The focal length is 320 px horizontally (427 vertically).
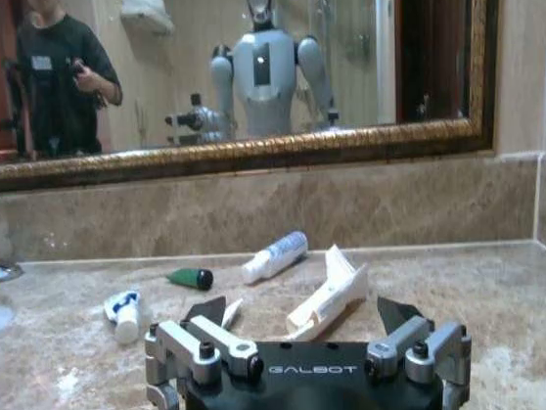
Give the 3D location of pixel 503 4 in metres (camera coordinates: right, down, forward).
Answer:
(0.389, -0.254, 0.518)

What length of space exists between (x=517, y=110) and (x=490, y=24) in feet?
0.435

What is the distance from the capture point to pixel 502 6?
1.696 feet

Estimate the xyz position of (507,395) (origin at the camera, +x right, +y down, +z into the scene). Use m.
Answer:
(0.218, 0.133, 0.287)

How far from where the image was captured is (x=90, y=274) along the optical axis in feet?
2.194

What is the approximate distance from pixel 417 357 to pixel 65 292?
2.191 ft

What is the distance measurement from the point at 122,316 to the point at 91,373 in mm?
64

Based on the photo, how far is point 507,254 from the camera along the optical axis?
518 millimetres

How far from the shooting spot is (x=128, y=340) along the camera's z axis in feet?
1.426

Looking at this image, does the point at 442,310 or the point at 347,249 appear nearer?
the point at 442,310

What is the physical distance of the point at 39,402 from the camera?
14.05 inches

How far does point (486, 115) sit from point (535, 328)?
29.2cm

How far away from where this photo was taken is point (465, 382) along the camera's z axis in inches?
6.01

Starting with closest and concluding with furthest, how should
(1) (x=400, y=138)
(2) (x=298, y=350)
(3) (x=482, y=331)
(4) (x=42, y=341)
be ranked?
(2) (x=298, y=350) < (3) (x=482, y=331) < (4) (x=42, y=341) < (1) (x=400, y=138)

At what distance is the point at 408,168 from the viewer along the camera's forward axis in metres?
0.583

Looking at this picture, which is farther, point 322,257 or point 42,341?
point 322,257

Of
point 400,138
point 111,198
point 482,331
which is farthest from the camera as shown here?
point 111,198

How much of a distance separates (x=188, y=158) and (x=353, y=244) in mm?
356

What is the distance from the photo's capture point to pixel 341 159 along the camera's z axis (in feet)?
1.986

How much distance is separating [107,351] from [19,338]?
0.167 meters

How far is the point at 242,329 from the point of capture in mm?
437

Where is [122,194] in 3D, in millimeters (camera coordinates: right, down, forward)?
(-326, -18, 708)

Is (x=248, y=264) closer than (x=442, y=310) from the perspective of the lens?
No
